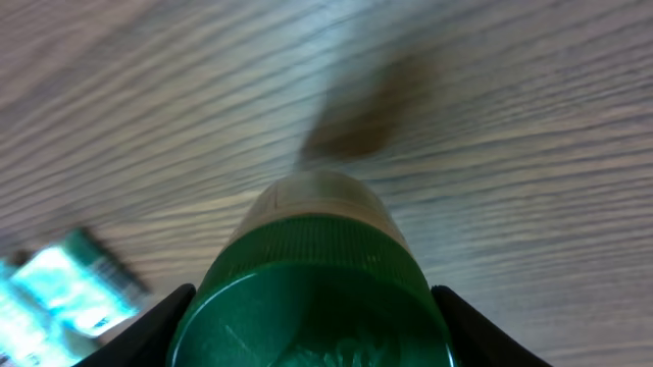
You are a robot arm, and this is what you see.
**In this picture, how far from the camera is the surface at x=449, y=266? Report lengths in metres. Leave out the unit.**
0.213

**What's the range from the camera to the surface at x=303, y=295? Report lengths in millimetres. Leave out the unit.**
72

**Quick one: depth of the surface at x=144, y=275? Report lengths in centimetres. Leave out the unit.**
25.6

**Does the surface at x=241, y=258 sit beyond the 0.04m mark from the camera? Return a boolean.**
True

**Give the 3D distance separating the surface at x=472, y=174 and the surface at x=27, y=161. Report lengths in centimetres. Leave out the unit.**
29.3

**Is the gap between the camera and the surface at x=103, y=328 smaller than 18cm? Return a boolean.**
False

